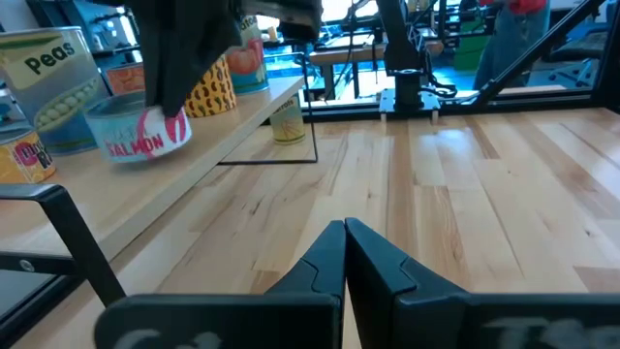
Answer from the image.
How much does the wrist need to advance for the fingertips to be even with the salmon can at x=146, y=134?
10.2 cm
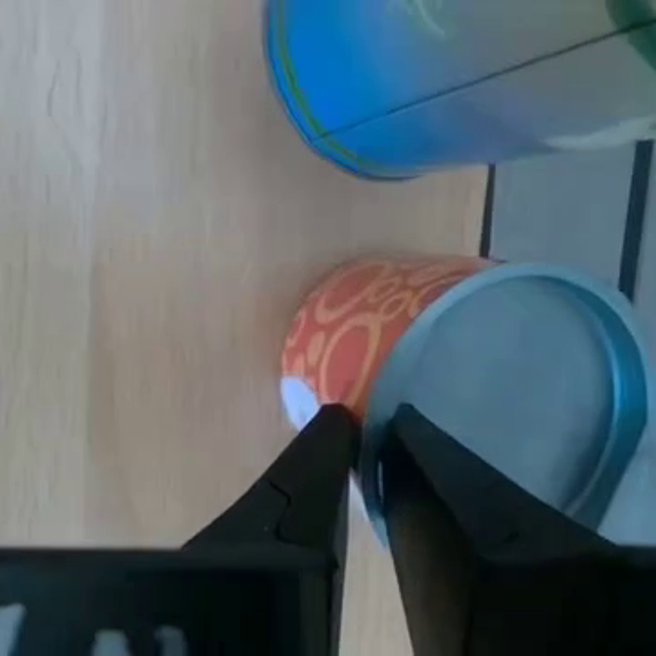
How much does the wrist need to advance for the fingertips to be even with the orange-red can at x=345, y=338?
1.7 cm
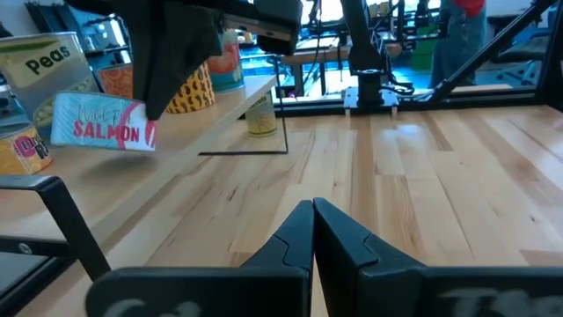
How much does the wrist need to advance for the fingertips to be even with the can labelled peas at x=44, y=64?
16.2 cm
